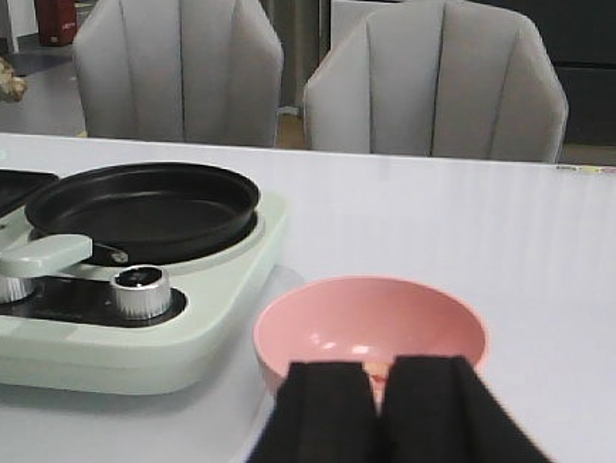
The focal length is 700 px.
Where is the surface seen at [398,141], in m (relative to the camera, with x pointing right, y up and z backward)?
(0.174, 0.175, -1.340)

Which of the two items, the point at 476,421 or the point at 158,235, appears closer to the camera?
the point at 476,421

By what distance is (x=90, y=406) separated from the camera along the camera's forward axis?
428 mm

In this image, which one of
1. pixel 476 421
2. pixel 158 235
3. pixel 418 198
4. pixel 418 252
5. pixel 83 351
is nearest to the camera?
pixel 476 421

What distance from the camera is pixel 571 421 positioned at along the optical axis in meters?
0.412

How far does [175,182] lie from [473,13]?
907mm

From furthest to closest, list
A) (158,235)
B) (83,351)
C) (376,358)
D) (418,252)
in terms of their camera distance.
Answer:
1. (418,252)
2. (158,235)
3. (376,358)
4. (83,351)

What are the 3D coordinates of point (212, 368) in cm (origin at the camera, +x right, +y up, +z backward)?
(-6.1, -8.8, -45.9)

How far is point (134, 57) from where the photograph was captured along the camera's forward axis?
5.732 ft

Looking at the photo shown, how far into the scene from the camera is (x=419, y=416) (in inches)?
3.62

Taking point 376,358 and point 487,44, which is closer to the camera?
point 376,358

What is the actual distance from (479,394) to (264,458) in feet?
0.104

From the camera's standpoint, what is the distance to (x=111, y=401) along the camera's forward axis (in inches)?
16.99

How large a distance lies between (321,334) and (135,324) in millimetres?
109

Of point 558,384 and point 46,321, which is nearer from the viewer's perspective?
point 46,321

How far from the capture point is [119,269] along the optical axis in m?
0.461

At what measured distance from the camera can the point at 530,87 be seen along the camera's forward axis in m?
1.201

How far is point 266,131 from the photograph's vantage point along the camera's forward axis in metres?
1.737

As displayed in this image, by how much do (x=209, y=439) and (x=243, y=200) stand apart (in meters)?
0.211

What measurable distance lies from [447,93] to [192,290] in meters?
0.986

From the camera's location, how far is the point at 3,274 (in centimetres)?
38.7

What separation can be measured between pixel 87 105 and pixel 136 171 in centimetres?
120.1

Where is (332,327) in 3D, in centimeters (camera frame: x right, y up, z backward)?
(1.6, -6.0, -43.5)
